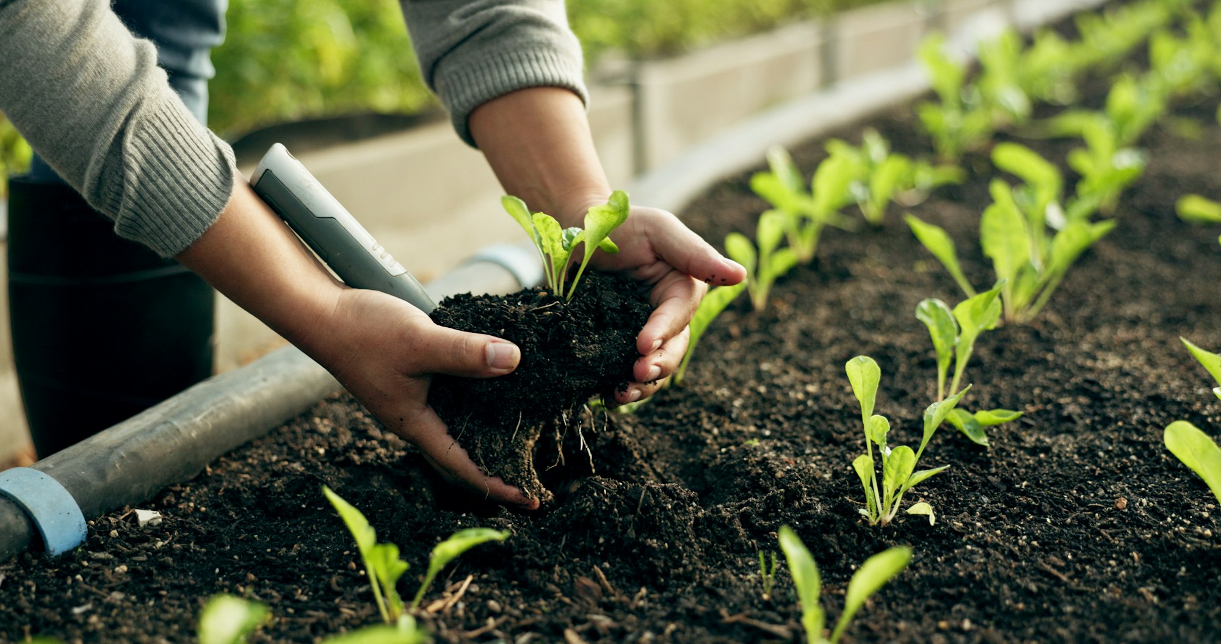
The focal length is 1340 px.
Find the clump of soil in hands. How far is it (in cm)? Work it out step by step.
Position in the image: (543, 370)
Edge pixels: (460, 443), (629, 279)
Size in pixels = √((629 − 460)² + (443 − 279)²) = 235 px
Physical size ≈ 12.0 cm
Depth = focal length × physical size / size in pixels = 1340 × 12.0 / 235 = 68.4 cm
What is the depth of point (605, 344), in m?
0.69
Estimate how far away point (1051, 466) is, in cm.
74.3
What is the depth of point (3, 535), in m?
0.65
